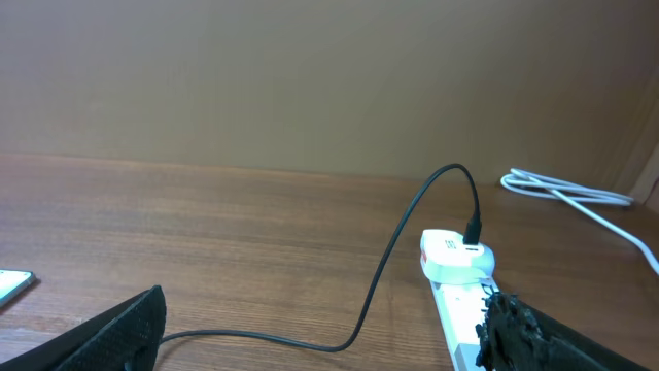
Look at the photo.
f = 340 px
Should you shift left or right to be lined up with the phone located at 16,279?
left
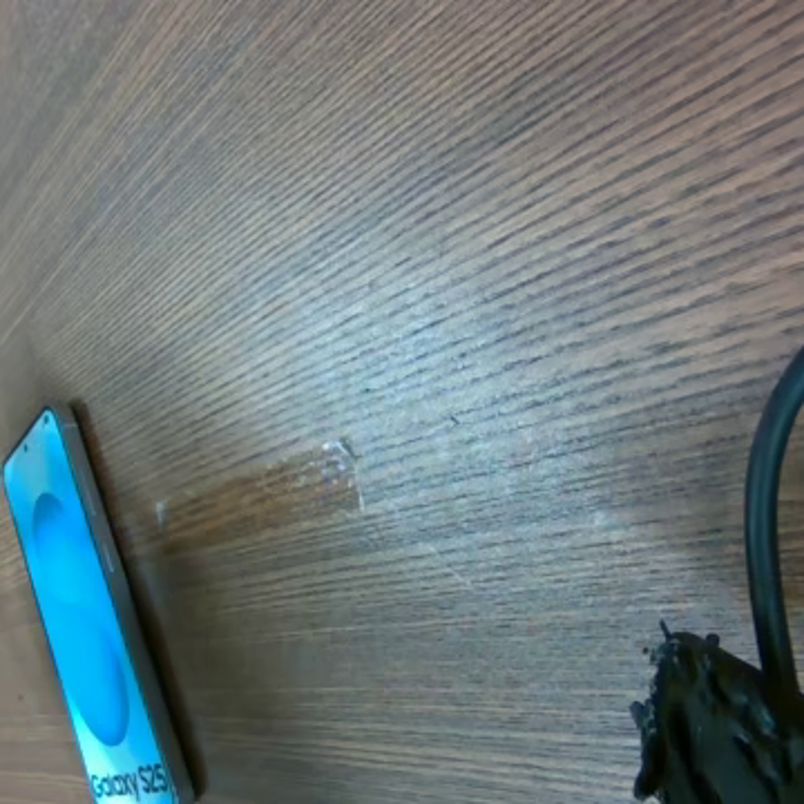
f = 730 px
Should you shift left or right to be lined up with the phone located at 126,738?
left
